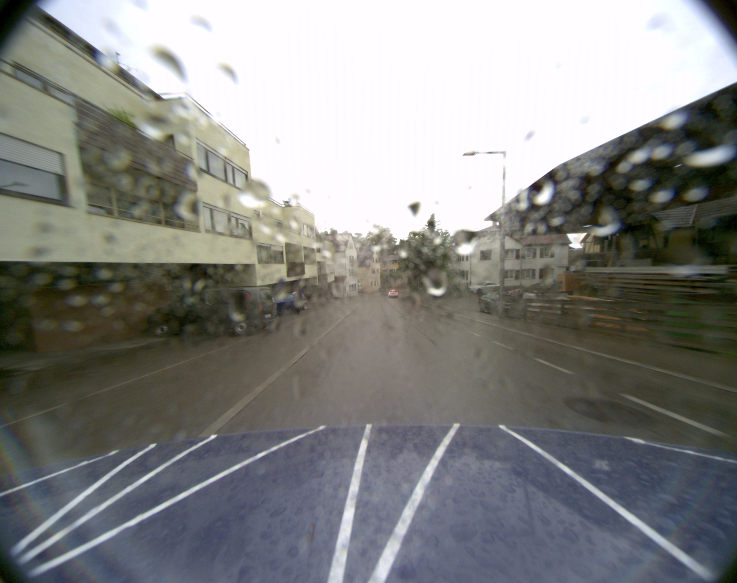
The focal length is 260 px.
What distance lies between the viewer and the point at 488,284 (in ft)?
107

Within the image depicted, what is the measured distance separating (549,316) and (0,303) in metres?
17.4

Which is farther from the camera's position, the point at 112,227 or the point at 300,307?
the point at 300,307

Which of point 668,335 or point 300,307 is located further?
point 300,307

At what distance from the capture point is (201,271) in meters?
14.3

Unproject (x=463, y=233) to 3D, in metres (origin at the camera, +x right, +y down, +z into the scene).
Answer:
(9.04, -5.94, 25.05)

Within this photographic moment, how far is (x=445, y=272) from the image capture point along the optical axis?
3474cm

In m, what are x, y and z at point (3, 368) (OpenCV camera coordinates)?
(-9.04, 1.82, 6.38)

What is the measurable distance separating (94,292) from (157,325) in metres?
2.02

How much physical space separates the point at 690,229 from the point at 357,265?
42442 mm

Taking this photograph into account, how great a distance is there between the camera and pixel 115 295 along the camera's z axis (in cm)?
916

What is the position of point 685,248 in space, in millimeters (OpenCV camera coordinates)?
(24851, -3592, 20356)

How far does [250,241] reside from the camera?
1496cm

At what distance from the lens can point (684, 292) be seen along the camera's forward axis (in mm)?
9282

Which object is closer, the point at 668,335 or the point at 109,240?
the point at 668,335

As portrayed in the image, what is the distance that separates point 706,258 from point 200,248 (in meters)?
33.8

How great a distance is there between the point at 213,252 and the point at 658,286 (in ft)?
59.5

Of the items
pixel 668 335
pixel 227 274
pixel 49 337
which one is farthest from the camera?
pixel 227 274

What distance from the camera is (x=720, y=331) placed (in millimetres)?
4884

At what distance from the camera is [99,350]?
8272 mm

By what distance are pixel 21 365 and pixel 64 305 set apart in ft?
6.25

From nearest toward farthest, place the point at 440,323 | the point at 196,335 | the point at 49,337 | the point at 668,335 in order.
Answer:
the point at 668,335
the point at 49,337
the point at 196,335
the point at 440,323

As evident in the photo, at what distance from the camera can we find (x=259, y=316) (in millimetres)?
9481
